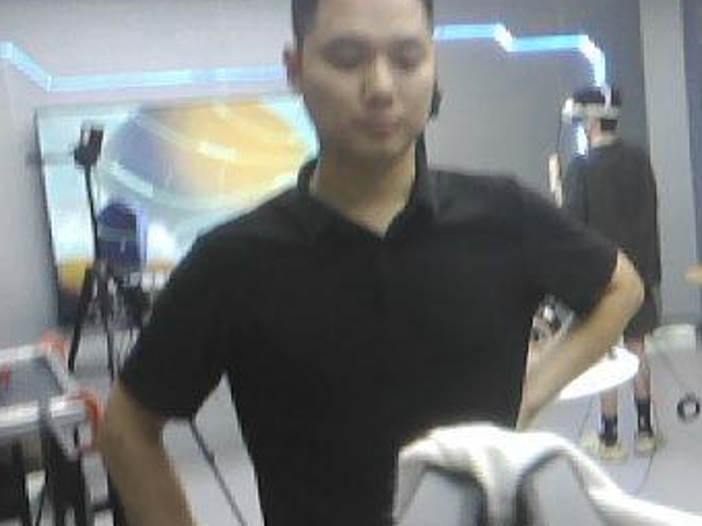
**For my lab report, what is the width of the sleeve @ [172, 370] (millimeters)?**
96 mm.

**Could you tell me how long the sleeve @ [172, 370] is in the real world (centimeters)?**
19.1 cm.

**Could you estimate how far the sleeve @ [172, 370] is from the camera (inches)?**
46.3 in.

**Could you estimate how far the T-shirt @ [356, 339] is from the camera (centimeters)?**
115.3 cm.

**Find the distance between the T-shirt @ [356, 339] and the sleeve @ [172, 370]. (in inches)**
8.6 in.

